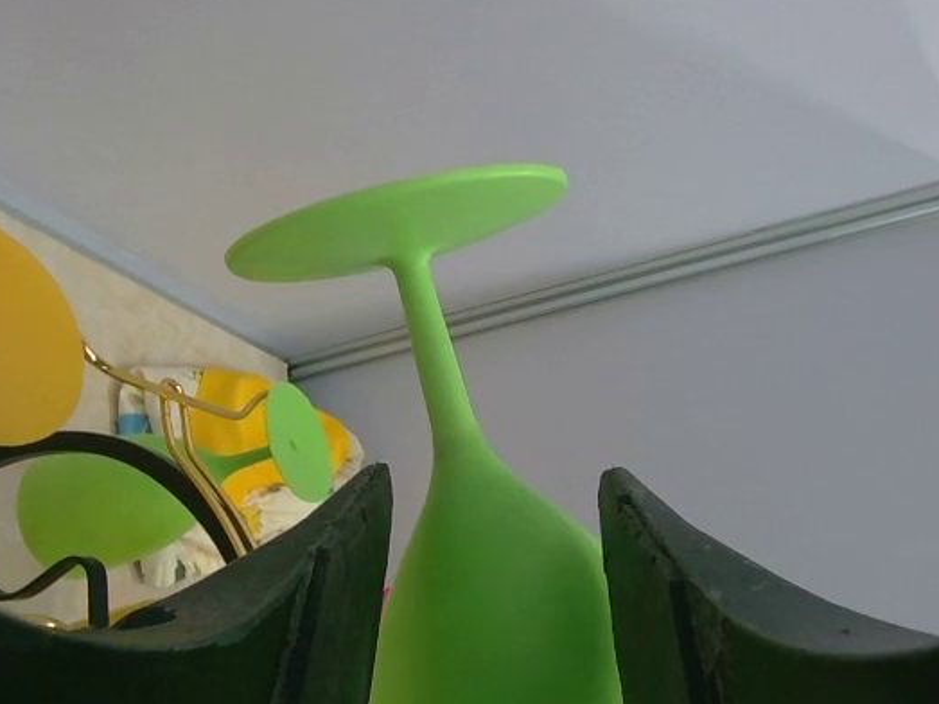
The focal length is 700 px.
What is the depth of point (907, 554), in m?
0.773
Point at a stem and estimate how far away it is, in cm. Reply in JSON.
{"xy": [440, 379], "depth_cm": 15.0}
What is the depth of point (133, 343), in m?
0.671
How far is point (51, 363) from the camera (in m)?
0.241
